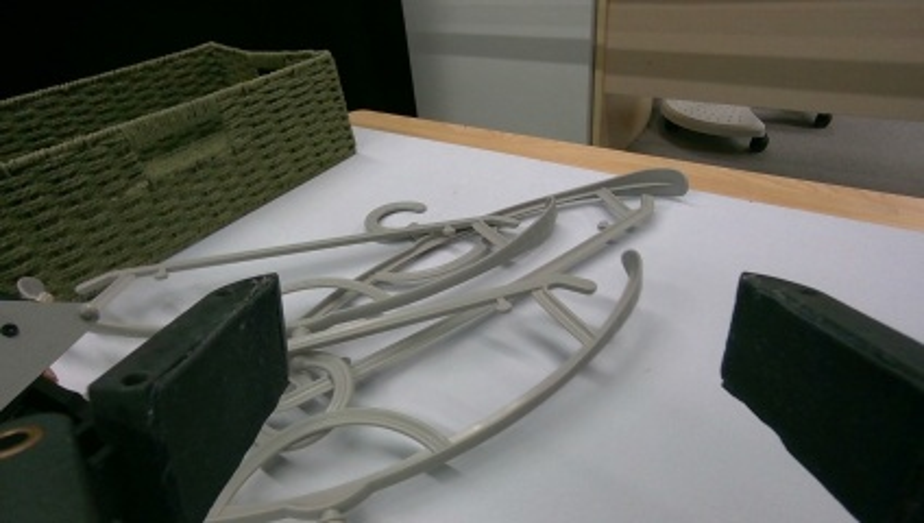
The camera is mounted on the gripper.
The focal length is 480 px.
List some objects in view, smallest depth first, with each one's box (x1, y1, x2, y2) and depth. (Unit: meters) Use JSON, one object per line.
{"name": "gray plastic hanger", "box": [207, 251, 643, 521], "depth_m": 0.239}
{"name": "gray plastic hanger", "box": [277, 196, 654, 412], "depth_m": 0.321}
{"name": "gray plastic hanger", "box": [76, 170, 686, 338], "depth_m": 0.354}
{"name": "green woven basket", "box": [0, 44, 355, 299], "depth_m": 0.399}
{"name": "office chair base", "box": [660, 100, 769, 153], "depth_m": 1.696}

